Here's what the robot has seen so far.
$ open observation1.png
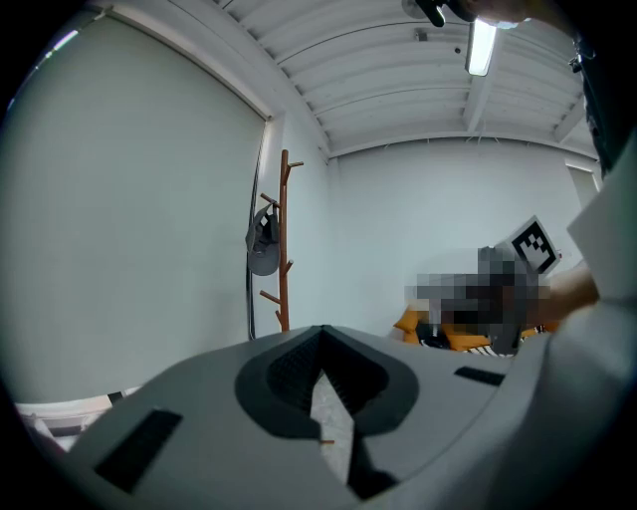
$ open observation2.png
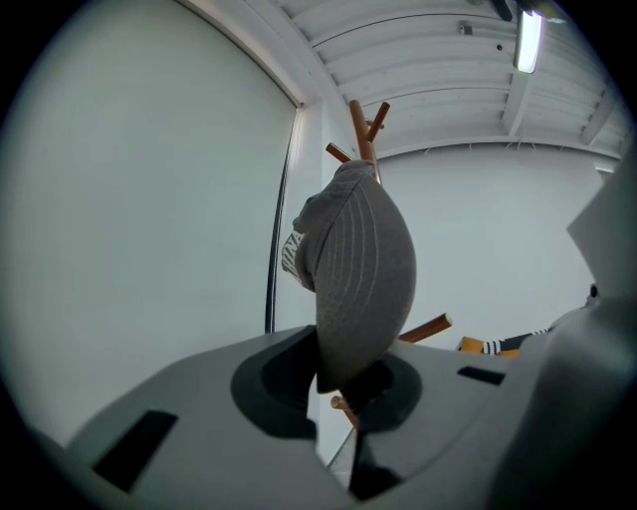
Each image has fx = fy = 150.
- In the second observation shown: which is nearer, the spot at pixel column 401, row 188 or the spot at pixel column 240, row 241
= spot at pixel column 240, row 241
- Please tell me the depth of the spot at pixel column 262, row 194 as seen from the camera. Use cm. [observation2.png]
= 61.2
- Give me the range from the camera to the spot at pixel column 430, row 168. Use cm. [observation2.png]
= 125.5
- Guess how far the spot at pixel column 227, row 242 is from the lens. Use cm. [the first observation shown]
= 83.6
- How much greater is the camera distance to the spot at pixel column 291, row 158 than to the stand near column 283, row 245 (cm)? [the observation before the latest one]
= 50.9
